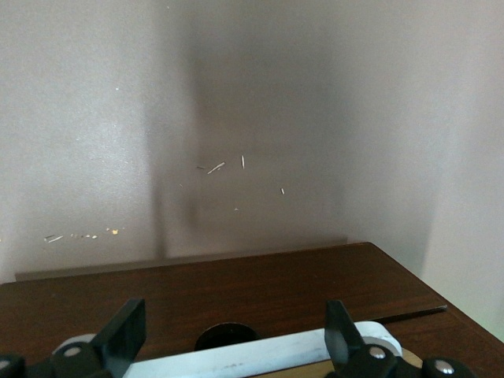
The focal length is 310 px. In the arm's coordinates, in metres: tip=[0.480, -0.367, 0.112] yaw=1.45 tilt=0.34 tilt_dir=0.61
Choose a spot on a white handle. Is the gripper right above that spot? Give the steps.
White handle: pixel (260, 354)
Where the gripper would land: (212, 220)
Gap right in the image ~ 0.007 m
Gap up in the image ~ -0.006 m
Image right, in the arm's axes = (cos(yaw), sin(yaw)) = (cos(1.45), sin(1.45)) = (0.121, 0.993)
Image up, in the arm's axes = (-sin(yaw), cos(yaw)) = (-0.993, 0.121)
Move = gap right * image right + gap up * image up = 0.007 * (0.121, 0.993) + (-0.006) * (-0.993, 0.121) = (0.007, 0.006) m
New position = tip + move = (0.480, -0.367) + (0.007, 0.006) = (0.487, -0.361) m
Distance to move = sqrt(0.007**2 + 0.006**2) = 0.009 m
Lined up (within 0.02 m)? 0.009 < 0.02, so yes
